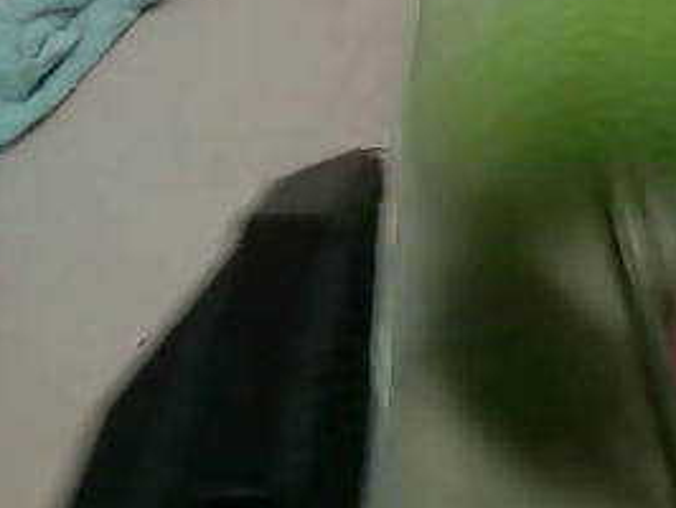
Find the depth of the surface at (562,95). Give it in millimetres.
79mm
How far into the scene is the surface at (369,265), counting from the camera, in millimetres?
84mm
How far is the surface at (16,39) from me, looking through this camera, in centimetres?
58.3cm
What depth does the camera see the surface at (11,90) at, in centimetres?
56.1cm
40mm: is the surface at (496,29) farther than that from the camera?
Yes
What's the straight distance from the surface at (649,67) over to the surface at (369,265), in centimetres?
2.8cm
